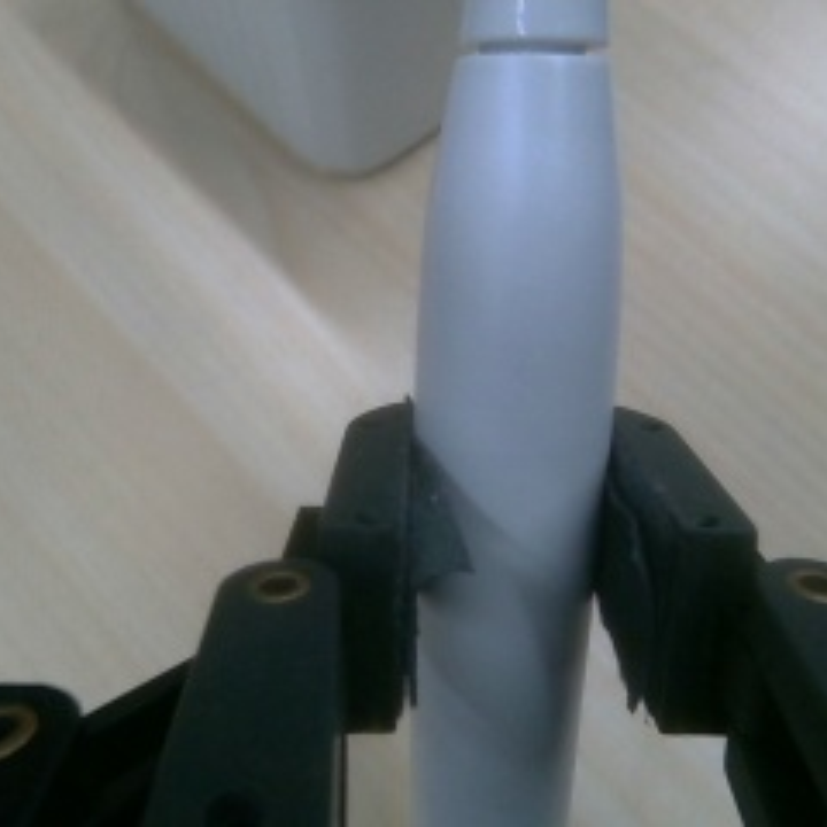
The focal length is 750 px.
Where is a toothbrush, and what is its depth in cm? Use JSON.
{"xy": [522, 232], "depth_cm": 8.2}
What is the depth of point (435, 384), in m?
0.090
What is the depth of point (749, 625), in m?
0.069
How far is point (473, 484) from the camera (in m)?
0.089
